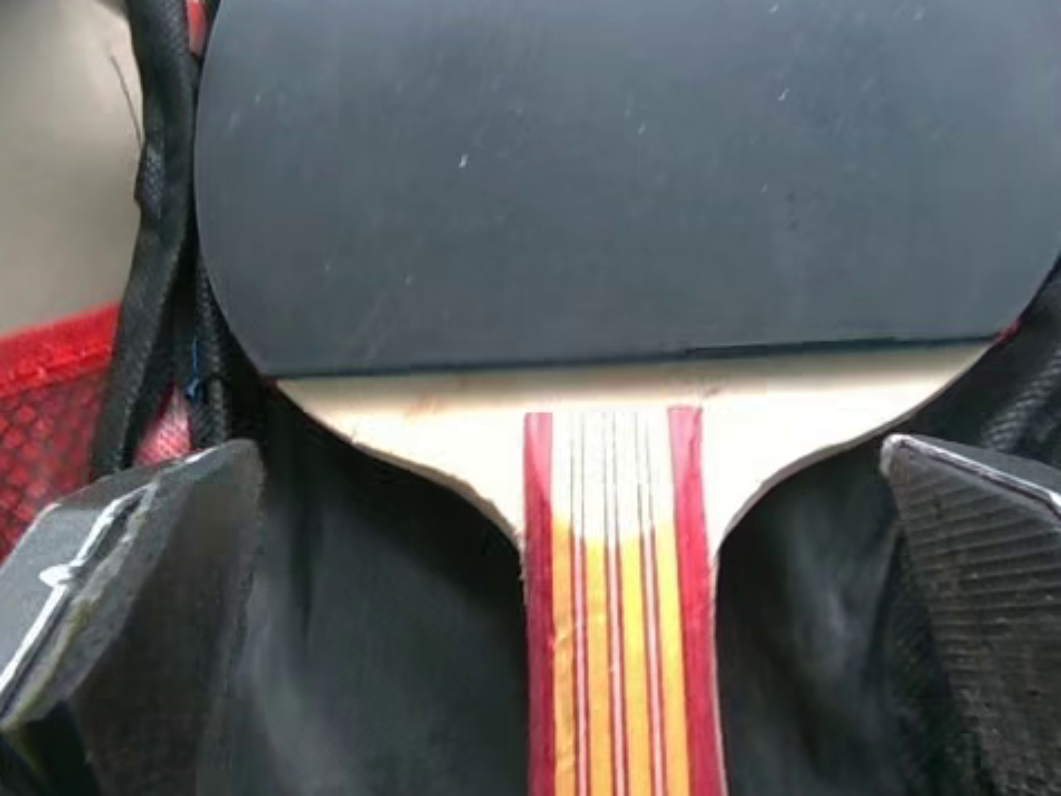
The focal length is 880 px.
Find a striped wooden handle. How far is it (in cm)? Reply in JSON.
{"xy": [616, 670], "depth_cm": 11.3}
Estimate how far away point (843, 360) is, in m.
0.130
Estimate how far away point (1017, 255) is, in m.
0.130
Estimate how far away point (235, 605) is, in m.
0.090
